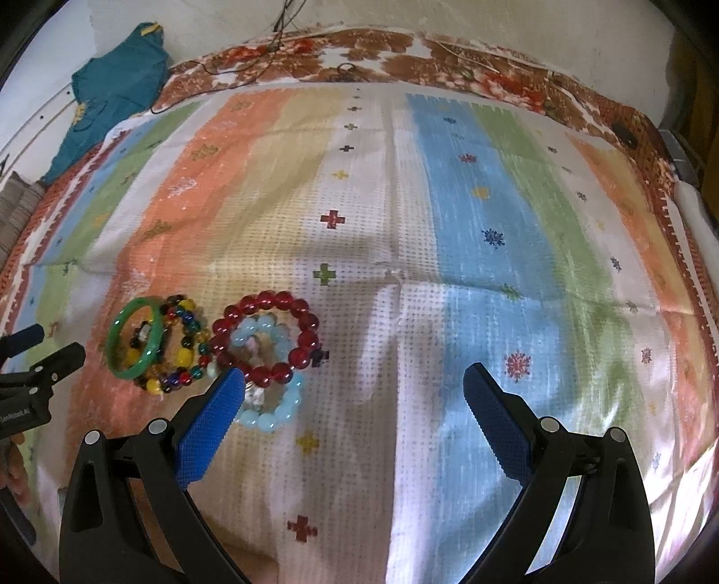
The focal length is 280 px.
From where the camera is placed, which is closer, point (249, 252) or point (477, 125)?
point (249, 252)

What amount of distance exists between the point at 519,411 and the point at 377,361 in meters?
0.106

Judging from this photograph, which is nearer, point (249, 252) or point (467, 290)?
point (467, 290)

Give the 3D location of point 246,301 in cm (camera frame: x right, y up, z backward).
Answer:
(-7.8, -0.5, -18.2)

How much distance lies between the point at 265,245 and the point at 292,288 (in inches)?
1.87

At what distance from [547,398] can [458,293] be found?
0.347ft

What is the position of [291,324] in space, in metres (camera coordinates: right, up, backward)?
(-0.045, -0.021, -0.183)

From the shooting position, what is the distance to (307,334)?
0.557 ft

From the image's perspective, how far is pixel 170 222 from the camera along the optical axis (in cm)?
23.2

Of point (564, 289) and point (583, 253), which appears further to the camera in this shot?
point (583, 253)

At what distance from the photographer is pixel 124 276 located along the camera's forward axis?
20.1 cm

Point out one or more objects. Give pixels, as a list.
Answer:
- pale blue beaded bracelet (279,413)
- red beaded bracelet (269,341)

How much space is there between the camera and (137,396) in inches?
6.00

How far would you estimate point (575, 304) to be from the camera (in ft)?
0.623

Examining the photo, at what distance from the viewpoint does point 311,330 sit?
17.3cm

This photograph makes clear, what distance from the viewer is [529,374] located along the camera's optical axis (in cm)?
16.3

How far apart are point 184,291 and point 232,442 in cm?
12.6

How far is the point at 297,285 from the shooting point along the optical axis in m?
0.195
